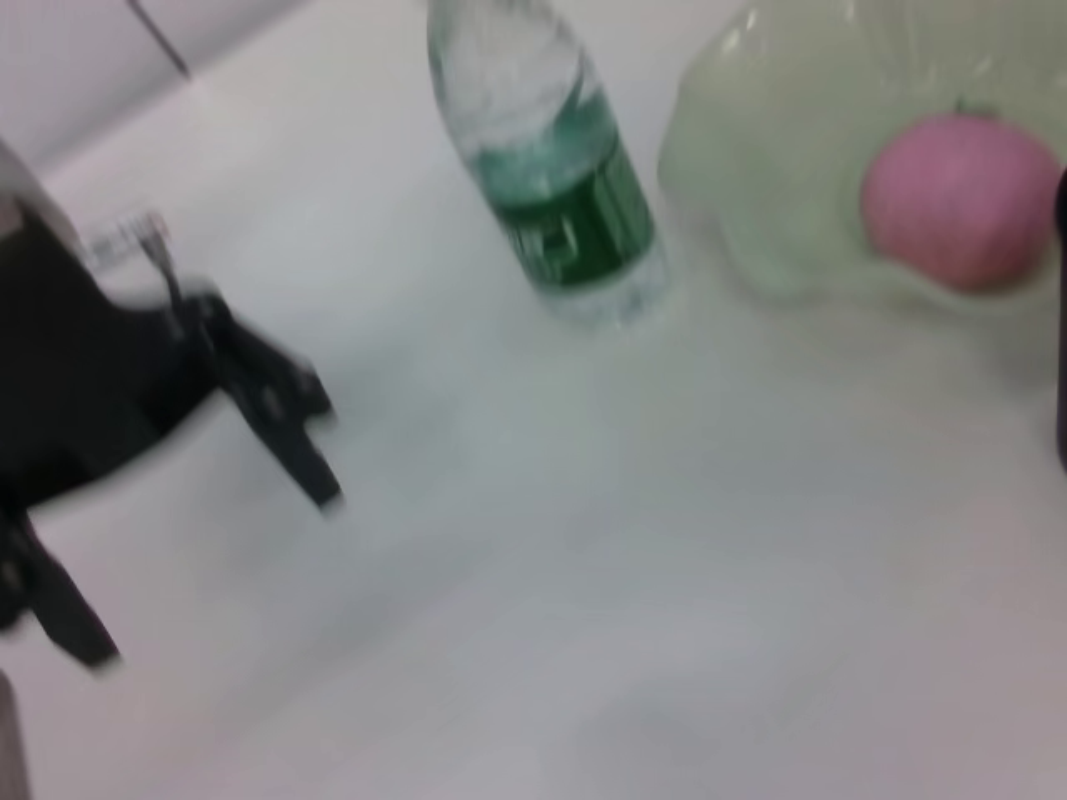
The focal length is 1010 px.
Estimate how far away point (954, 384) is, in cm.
35.4
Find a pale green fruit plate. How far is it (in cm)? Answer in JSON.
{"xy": [806, 87], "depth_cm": 44.3}
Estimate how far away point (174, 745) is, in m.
0.375
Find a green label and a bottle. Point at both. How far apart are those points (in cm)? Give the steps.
Green label: at (572, 240), depth ≈ 38.5 cm
Bottle: at (524, 107), depth ≈ 34.9 cm
Gap in the image plane ≈ 4.4 cm
Depth gap = 38.5 − 34.9 = 3.6 cm
Straight-line distance = √(gap in the image plane² + depth gap²) = √(4.4² + 3.6²) = 5.7 cm
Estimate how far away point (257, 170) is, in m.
0.622
